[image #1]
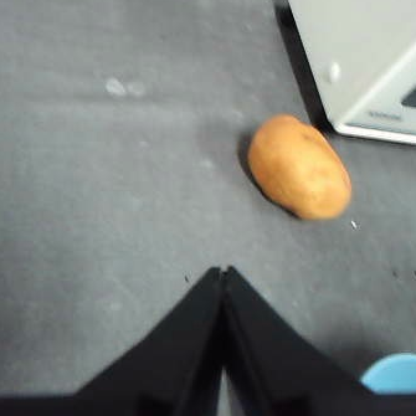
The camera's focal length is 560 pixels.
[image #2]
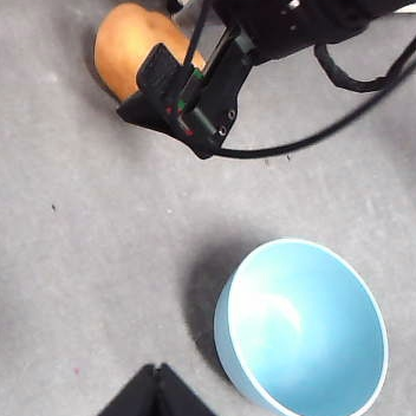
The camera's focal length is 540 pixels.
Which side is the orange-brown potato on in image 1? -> right
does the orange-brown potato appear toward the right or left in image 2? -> left
